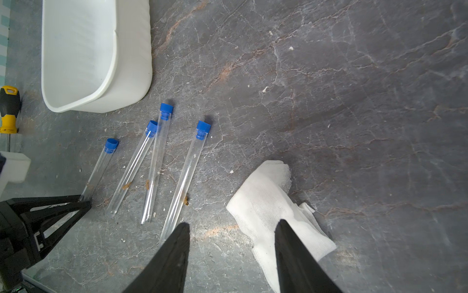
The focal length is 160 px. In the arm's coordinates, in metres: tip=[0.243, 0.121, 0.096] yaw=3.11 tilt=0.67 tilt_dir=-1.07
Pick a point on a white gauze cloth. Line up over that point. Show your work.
White gauze cloth: pixel (263, 193)
Spot straight below the gripper: (256, 207)
Gap right in the image ≈ 0.008 m
Gap up in the image ≈ 0.013 m
Image right, in the arm's axes = (cos(yaw), sin(yaw)) = (cos(3.11), sin(3.11)) = (-1.000, 0.032)
Image up, in the arm's axes = (-sin(yaw), cos(yaw)) = (-0.032, -1.000)
Move = gap right · image right + gap up · image up = 0.008 · (-1.000, 0.032) + 0.013 · (-0.032, -1.000) = (-0.008, -0.013) m
Goal = tip + move = (0.243, 0.121) + (-0.008, -0.013) = (0.235, 0.108) m
Distance to move = √((-0.008)² + (-0.013)²) = 0.015 m
Lined up already (within 0.02 m)? 0.015 < 0.02, so yes
